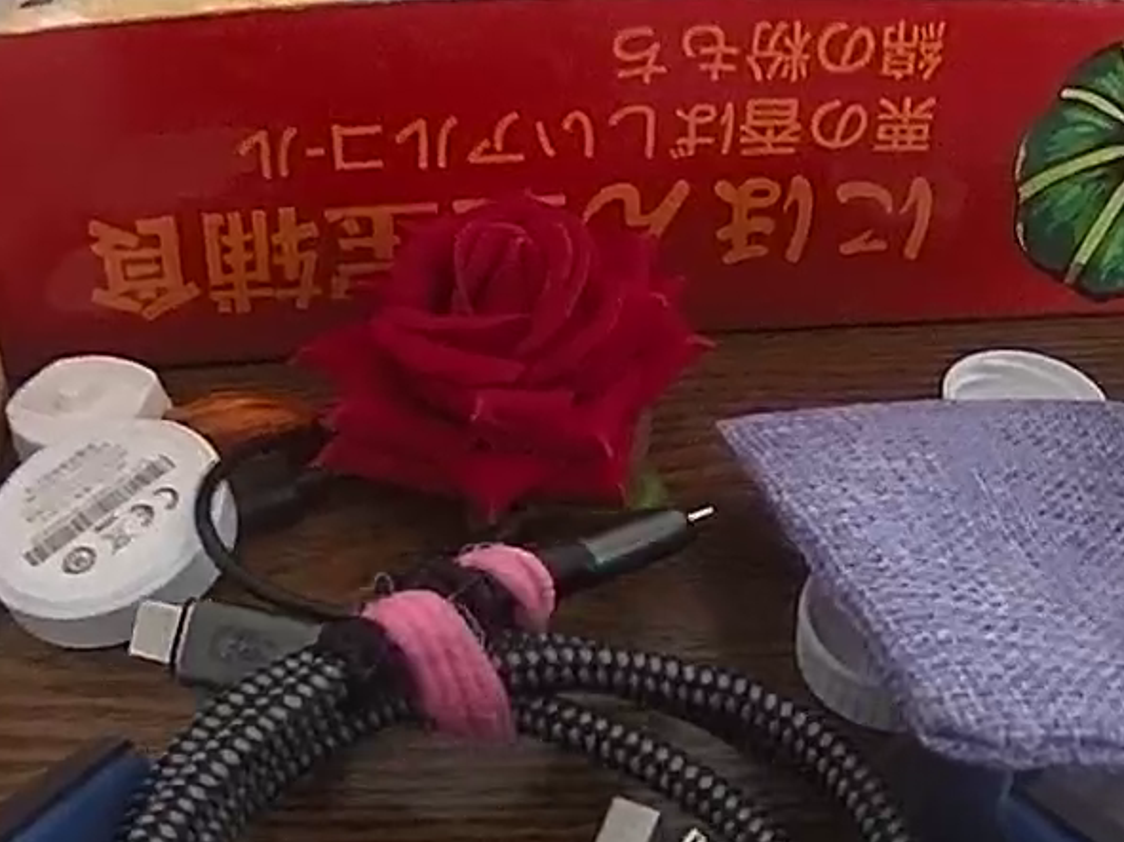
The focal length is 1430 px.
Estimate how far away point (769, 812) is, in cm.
15.7
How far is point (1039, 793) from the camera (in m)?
0.12
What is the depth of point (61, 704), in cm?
19.3
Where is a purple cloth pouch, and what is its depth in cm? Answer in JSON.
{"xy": [1007, 554], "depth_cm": 17.8}
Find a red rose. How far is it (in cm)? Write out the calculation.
Position in the image: (520, 339)
Endpoints: (456, 496), (547, 204)
Span in pixels = √((547 − 456)² + (496 − 204)²) = 306 px
Physical span ≈ 4.7 cm
Distance from the camera = focal length × physical span / span in pixels = 1430 × 4.7 / 306 = 22.0 cm
